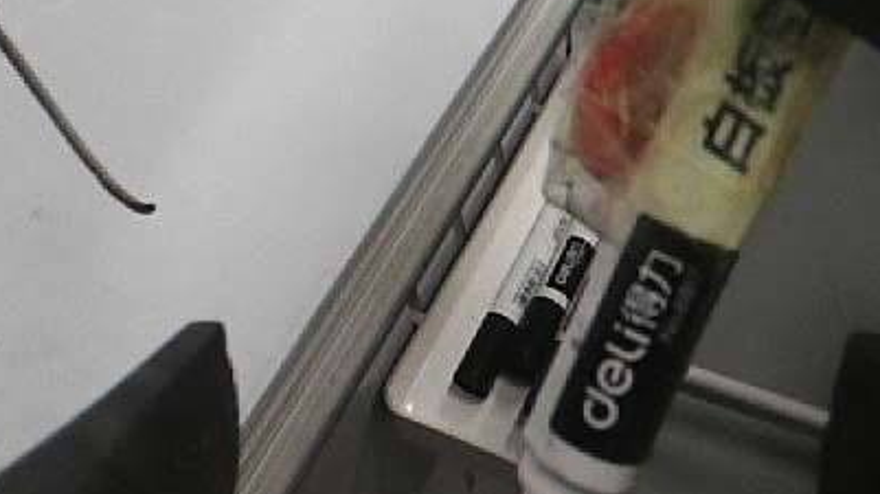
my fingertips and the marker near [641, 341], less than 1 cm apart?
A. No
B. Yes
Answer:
A.
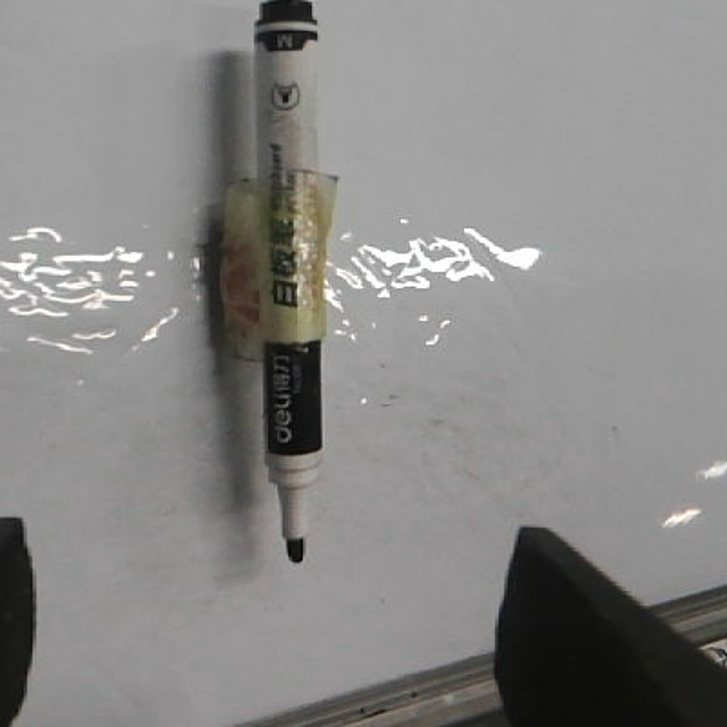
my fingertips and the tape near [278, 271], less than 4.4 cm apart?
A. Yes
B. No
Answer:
B.
